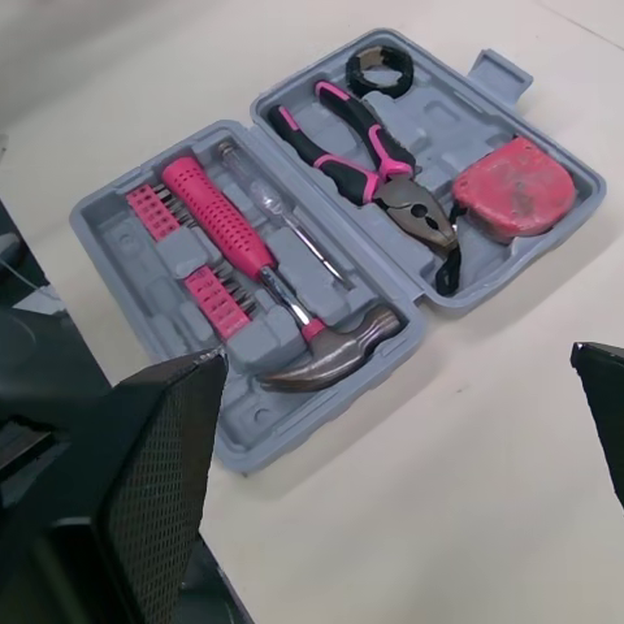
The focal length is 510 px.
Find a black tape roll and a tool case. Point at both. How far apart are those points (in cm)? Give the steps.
Black tape roll: pixel (372, 57), depth ≈ 35.8 cm
Tool case: pixel (450, 120), depth ≈ 33.0 cm
Gap in the image plane ≈ 7.4 cm
Depth gap = 35.8 − 33.0 = 2.8 cm
Distance = √(gap in the image plane² + depth gap²) = √(7.4² + 2.8²) = 7.9 cm
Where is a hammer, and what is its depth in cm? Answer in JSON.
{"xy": [338, 351], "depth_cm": 25.3}
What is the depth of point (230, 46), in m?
0.40
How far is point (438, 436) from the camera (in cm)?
25.3
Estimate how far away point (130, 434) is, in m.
0.07
